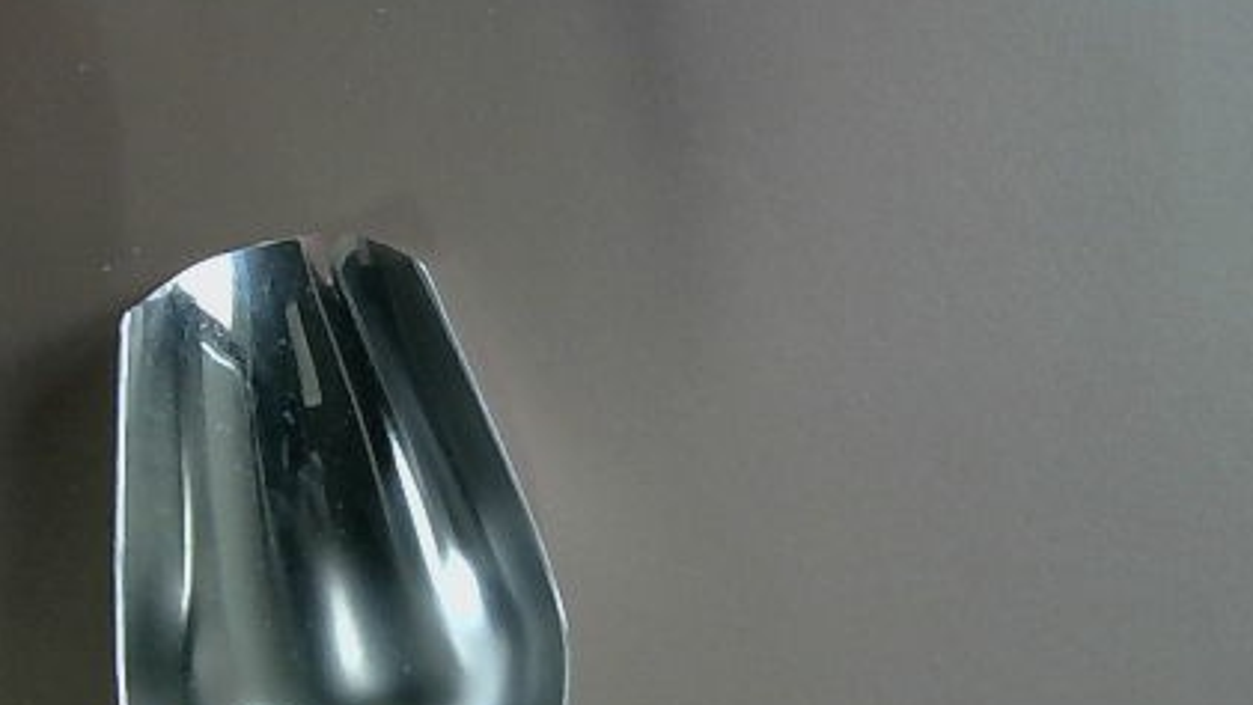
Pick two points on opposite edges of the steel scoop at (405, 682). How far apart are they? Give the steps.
Actual size ≈ 9.8 cm
Opposite edges: (120, 682), (563, 682)
Apparent size = 563 − 120 = 443 px
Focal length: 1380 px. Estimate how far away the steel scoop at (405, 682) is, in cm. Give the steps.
Depth = focal length × actual size / apparent size = 1380 × 9.8 / 443 = 30.5 cm
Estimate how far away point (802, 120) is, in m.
0.336
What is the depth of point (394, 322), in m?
0.316
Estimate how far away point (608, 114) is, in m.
0.334
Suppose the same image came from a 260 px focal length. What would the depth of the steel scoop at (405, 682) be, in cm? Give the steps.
Depth = focal length × actual size / apparent size = 260 × 9.8 / 443 = 5.8 cm
